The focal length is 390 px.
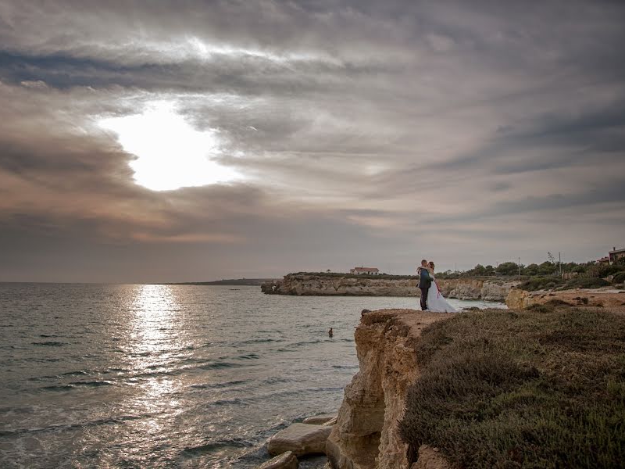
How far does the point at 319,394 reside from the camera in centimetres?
1925

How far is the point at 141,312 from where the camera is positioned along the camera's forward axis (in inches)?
2815

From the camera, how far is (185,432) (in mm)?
14280

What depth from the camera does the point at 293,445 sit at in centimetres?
1245

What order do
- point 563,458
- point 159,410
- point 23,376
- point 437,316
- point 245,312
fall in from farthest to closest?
point 245,312 → point 23,376 → point 159,410 → point 437,316 → point 563,458

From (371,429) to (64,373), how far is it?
63.4ft

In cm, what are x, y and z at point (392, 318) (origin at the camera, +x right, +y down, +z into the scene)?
(262, 278, 1302)

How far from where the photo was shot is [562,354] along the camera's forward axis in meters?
6.81

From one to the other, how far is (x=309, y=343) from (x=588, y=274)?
140 feet

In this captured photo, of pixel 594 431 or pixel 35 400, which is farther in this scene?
pixel 35 400

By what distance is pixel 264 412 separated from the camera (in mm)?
16657

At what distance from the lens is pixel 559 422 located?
4.23m

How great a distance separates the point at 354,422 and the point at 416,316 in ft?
13.6

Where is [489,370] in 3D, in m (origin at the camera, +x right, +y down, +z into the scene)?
(2.73, 2.12, 6.18)

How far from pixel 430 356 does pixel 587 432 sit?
444 centimetres

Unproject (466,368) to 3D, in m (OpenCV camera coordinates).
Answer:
(2.44, 2.14, 6.35)

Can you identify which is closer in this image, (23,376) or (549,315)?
(549,315)

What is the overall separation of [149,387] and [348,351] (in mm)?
16171

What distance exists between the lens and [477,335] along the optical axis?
28.5 ft

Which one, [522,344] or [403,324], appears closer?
[522,344]

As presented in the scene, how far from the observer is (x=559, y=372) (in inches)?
234

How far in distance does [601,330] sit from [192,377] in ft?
65.6

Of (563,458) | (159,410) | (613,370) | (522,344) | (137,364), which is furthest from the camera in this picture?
(137,364)
